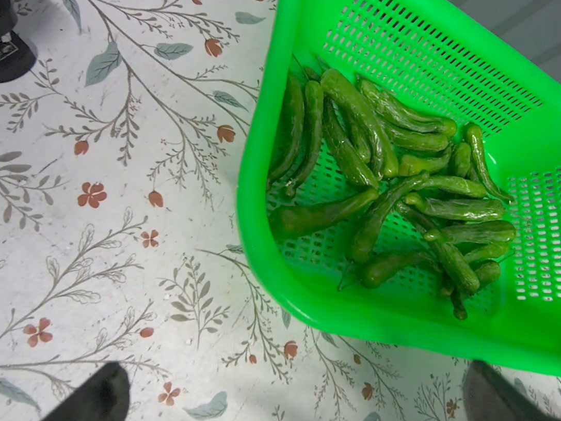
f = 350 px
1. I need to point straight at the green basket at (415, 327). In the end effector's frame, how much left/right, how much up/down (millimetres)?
You'd move 70 mm right and 71 mm down.
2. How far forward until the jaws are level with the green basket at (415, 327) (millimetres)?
80 mm along the approach axis.
